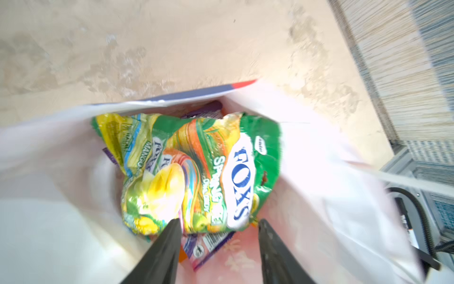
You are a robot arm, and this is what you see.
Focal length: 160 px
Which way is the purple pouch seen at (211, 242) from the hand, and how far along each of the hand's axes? left: 0.6 cm, then down: 8.6 cm, then forward: 4.5 cm
